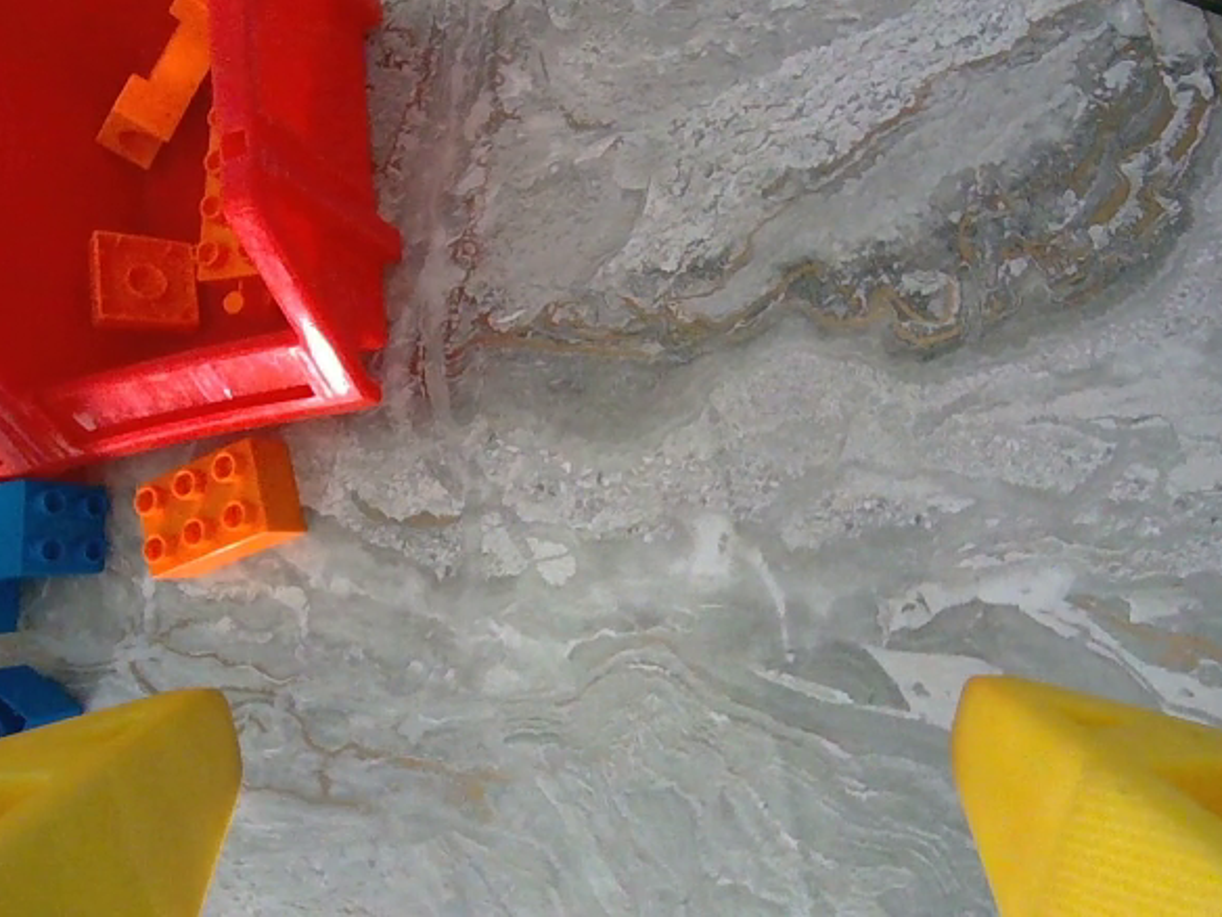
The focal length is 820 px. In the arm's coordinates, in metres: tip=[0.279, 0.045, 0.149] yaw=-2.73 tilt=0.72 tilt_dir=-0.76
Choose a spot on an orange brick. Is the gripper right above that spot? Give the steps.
Orange brick: at (222, 503)
Where the gripper would land: (757, 645)
Gap right in the picture ≈ -0.160 m
Gap up in the picture ≈ 0.044 m
Picture right, in the arm's axes = (cos(yaw), sin(yaw)) = (cos(-2.73), sin(-2.73)) = (-0.916, -0.400)
Picture up, in the arm's axes = (-sin(yaw), cos(yaw)) = (0.400, -0.916)
Move = gap right × picture right + gap up × picture up = -0.160 × (-0.916, -0.400) + 0.044 × (0.400, -0.916) = (0.164, 0.024) m
Goal = tip + move = (0.279, 0.045) + (0.164, 0.024) = (0.443, 0.069) m
Distance to move = √(0.164² + 0.024²) = 0.166 m
Lined up (within 0.02 m)? 0.166 ≥ 0.02, so no
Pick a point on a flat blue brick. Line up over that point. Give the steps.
Flat blue brick: at (7, 537)
Where the gripper would land: (757, 645)
Gap right in the picture ≈ -0.236 m
Gap up in the picture ≈ 0.034 m
Picture right, in the arm's axes = (cos(yaw), sin(yaw)) = (cos(-2.73), sin(-2.73)) = (-0.916, -0.400)
Picture up, in the arm's axes = (-sin(yaw), cos(yaw)) = (0.400, -0.916)
Move = gap right × picture right + gap up × picture up = -0.236 × (-0.916, -0.400) + 0.034 × (0.400, -0.916) = (0.230, 0.063) m
Goal = tip + move = (0.279, 0.045) + (0.230, 0.063) = (0.509, 0.108) m
Distance to move = √(0.230² + 0.063²) = 0.238 m
Already lined up (within 0.02 m)? 0.238 ≥ 0.02, so no
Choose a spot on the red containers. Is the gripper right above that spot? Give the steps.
Red containers: at (291, 122)
Where the gripper would land: (757, 645)
Gap right in the picture ≈ -0.110 m
Gap up in the picture ≈ 0.143 m
Picture right, in the arm's axes = (cos(yaw), sin(yaw)) = (cos(-2.73), sin(-2.73)) = (-0.916, -0.400)
Picture up, in the arm's axes = (-sin(yaw), cos(yaw)) = (0.400, -0.916)
Move = gap right × picture right + gap up × picture up = -0.110 × (-0.916, -0.400) + 0.143 × (0.400, -0.916) = (0.158, -0.087) m
Goal = tip + move = (0.279, 0.045) + (0.158, -0.087) = (0.437, -0.042) m
Distance to move = √(0.158² + (-0.087)²) = 0.180 m
Lined up (within 0.02 m)? 0.180 ≥ 0.02, so no
